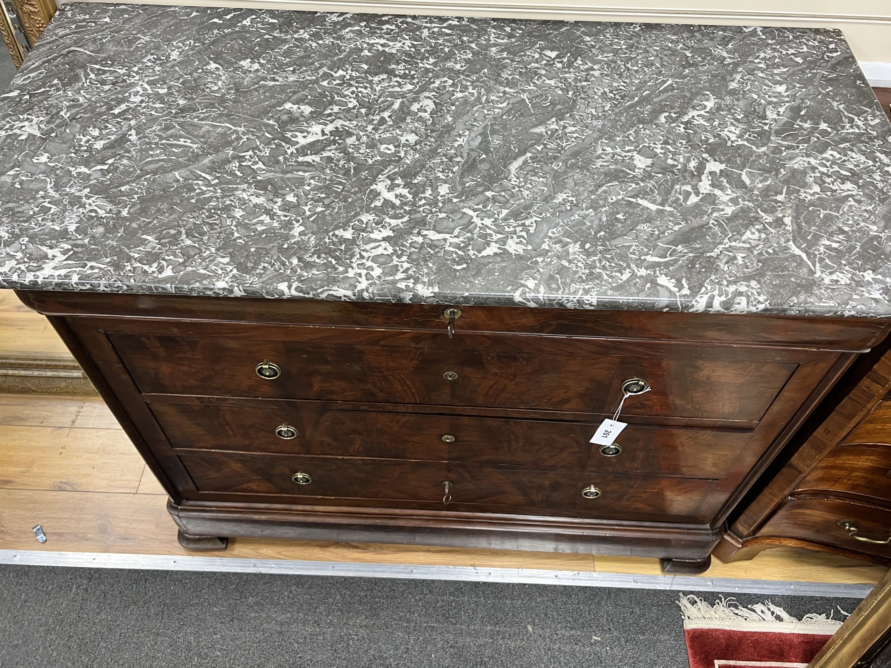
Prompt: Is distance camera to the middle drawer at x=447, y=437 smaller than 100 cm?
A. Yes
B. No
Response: B. No

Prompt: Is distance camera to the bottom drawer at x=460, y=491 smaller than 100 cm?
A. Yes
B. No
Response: B. No

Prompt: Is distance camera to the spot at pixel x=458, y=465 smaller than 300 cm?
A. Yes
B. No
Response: A. Yes

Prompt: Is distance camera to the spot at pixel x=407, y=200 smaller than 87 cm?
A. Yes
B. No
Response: B. No

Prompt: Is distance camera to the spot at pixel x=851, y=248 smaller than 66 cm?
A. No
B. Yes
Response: A. No

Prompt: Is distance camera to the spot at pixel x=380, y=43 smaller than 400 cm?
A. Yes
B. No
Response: A. Yes

